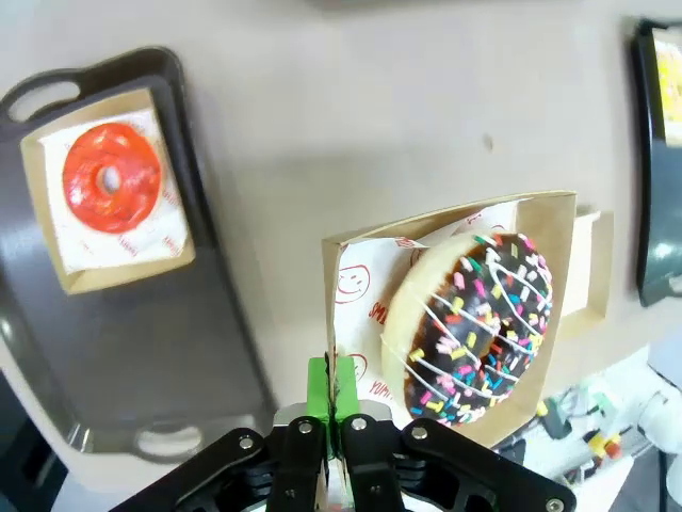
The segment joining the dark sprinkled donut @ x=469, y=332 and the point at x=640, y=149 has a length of 42.2 centimeters.
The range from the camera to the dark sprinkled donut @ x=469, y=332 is 14.6 centimeters.
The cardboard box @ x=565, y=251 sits 17.3 centimeters from the camera.
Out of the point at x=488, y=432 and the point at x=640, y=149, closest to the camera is the point at x=488, y=432.
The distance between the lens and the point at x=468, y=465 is 8.1 centimeters.
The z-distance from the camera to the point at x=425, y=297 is 14.3 centimeters.
